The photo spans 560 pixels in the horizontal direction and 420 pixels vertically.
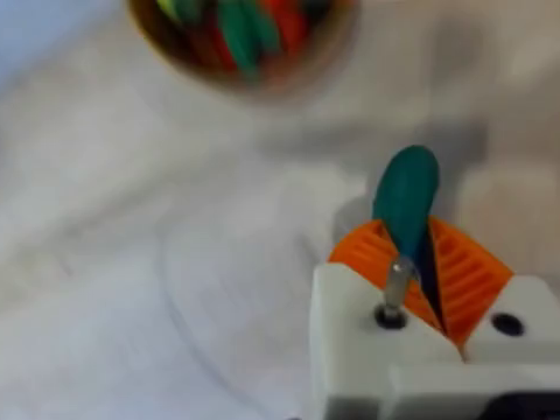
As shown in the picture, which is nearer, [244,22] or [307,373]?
[244,22]

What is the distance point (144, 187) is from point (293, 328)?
6.82 inches

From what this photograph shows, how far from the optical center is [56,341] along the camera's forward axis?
389 mm

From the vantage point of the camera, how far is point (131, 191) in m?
0.37

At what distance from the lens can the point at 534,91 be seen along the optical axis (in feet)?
1.01

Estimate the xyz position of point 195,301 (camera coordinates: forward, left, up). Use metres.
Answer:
(0.365, 0.072, -0.078)

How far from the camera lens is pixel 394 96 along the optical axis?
325mm

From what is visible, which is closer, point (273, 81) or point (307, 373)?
point (273, 81)

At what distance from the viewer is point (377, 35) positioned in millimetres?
322

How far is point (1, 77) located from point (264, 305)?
11.77 inches

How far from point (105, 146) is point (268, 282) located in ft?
0.59

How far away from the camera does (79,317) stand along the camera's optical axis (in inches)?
15.12

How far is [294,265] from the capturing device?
34.8 centimetres

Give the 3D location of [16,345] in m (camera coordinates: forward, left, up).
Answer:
(0.396, 0.239, -0.124)

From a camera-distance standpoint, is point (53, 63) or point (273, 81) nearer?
point (273, 81)

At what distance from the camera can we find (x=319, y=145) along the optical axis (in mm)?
338

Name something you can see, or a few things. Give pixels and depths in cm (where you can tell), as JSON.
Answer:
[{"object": "bucket", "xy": [244, 42], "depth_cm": 24.3}, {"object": "pale wooden table", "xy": [104, 291], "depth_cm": 37.9}, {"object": "vegetable", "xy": [406, 209]}]

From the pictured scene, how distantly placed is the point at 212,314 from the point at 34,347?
0.17 meters
